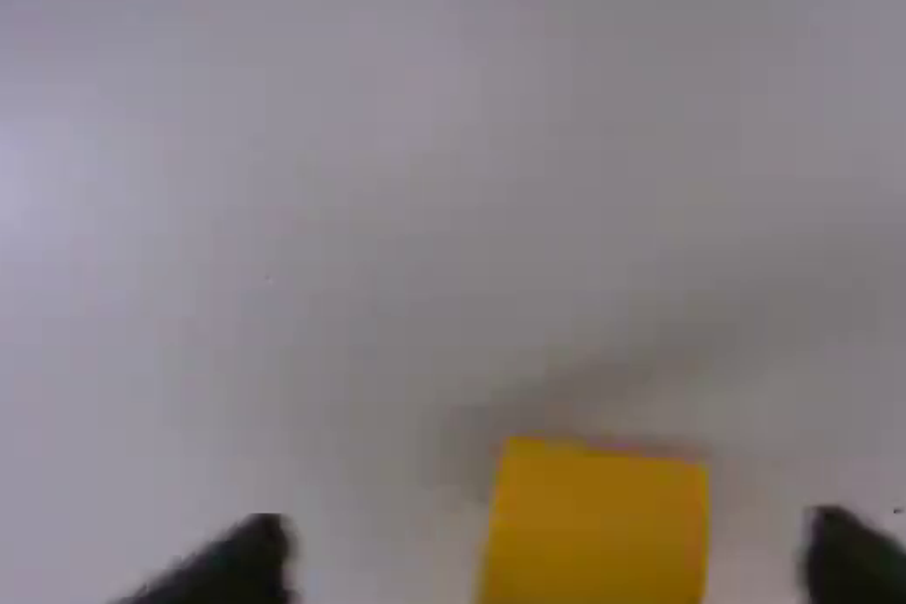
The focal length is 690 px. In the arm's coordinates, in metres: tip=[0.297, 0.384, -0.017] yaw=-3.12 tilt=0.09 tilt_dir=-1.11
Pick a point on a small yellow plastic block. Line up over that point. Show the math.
Small yellow plastic block: pixel (590, 543)
Where the gripper would land: (551, 549)
Offset right in the picture ≈ 0.006 m
Offset up in the picture ≈ 0.003 m
Picture right, in the arm's axes = (cos(yaw), sin(yaw)) = (cos(-3.12), sin(-3.12)) = (-1.000, -0.022)
Picture up, in the arm's axes = (-sin(yaw), cos(yaw)) = (0.022, -1.000)
Move = offset right * picture right + offset up * picture up = 0.006 * (-1.000, -0.022) + 0.003 * (0.022, -1.000) = (-0.006, -0.003) m
Target = tip + move = (0.297, 0.384) + (-0.006, -0.003) = (0.291, 0.381) m
Length of the move = sqrt((-0.006)^2 + (-0.003)^2) = 0.007 m
Lined up before the move (within 0.02 m)? 0.007 < 0.02, so yes
